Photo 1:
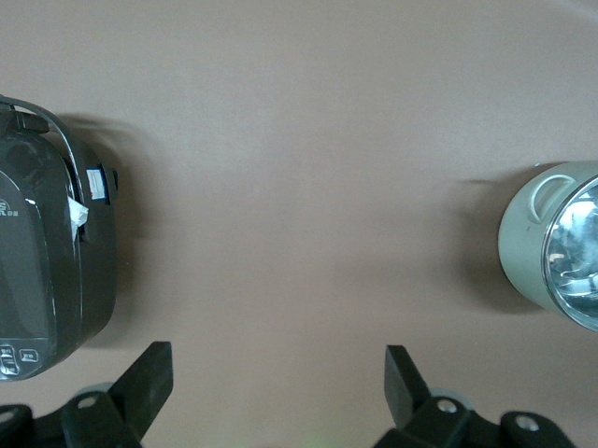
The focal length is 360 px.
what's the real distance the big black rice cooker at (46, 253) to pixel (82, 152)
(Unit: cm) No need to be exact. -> 15 cm
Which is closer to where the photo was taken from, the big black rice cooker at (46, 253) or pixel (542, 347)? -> The big black rice cooker at (46, 253)
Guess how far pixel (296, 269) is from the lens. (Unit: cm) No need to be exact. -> 64 cm
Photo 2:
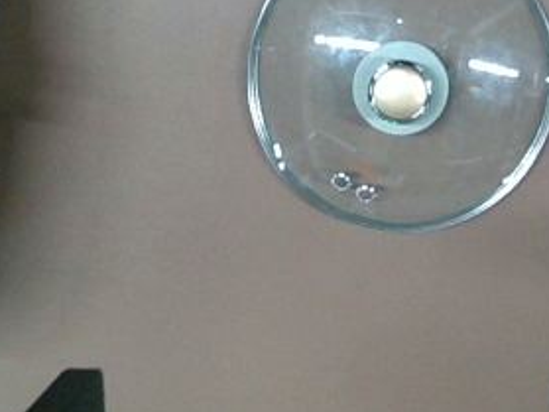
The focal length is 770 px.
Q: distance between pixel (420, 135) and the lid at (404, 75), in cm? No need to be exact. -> 8 cm
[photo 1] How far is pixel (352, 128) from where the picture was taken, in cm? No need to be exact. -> 60 cm
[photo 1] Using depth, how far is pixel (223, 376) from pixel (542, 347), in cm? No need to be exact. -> 59 cm
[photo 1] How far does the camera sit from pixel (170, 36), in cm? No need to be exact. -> 58 cm
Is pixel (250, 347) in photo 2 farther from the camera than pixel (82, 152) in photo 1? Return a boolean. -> True
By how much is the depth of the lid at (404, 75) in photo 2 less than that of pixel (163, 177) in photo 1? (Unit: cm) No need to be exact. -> 10 cm
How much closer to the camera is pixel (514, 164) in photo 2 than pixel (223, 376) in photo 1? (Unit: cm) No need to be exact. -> 9 cm
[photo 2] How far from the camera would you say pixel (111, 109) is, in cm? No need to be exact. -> 63 cm
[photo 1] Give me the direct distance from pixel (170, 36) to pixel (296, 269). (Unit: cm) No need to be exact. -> 44 cm
